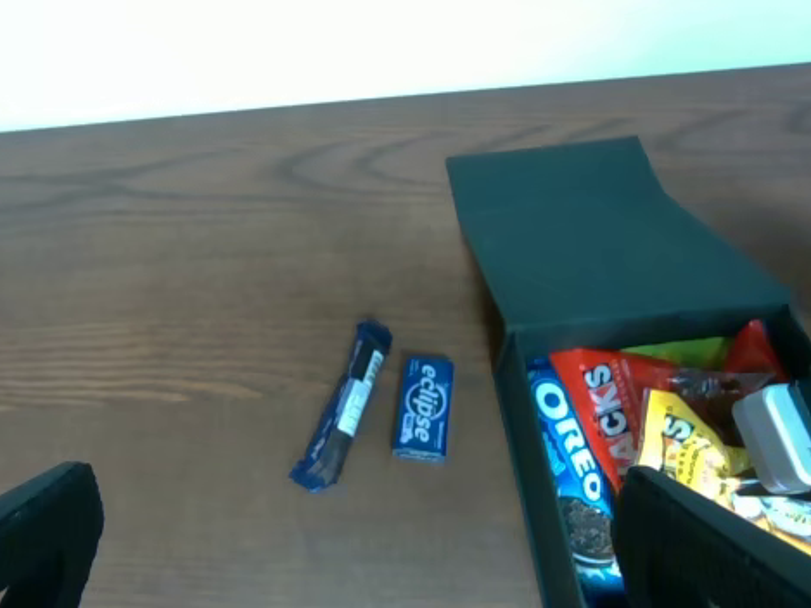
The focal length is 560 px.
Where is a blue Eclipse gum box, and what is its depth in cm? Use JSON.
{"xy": [429, 372], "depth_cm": 44.5}
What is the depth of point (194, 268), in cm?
54.4
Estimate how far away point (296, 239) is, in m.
0.551
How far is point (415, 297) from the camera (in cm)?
50.6
